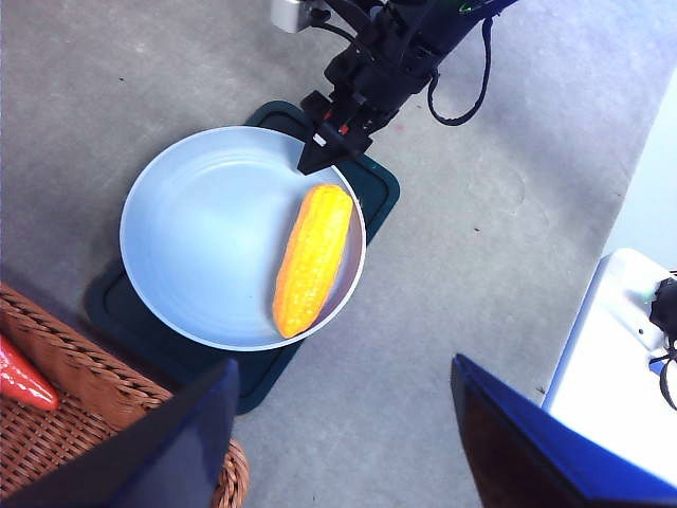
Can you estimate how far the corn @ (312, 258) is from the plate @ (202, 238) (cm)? Around 10.6cm
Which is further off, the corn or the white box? The white box
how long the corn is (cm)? Around 13.9cm
